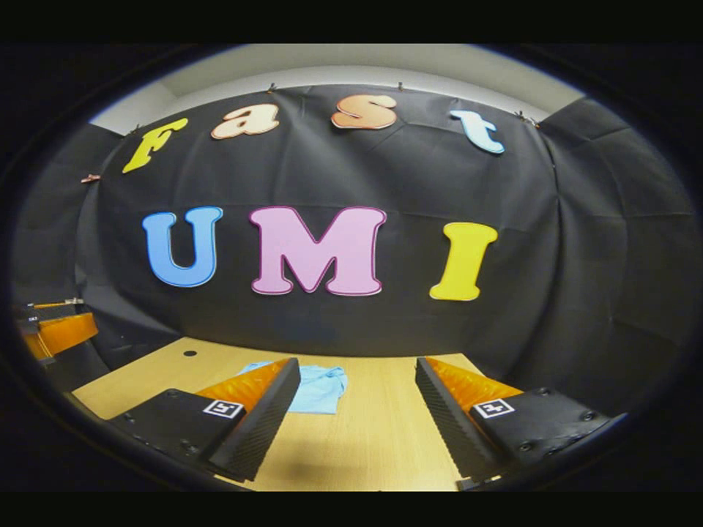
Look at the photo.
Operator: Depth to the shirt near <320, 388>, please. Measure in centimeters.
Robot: 60.3cm.
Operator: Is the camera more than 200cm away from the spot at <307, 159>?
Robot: Nope.
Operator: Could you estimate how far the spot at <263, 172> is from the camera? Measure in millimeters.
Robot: 664mm.
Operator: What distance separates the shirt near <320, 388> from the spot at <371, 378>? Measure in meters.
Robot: 0.179m.
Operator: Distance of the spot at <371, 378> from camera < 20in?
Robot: Nope.
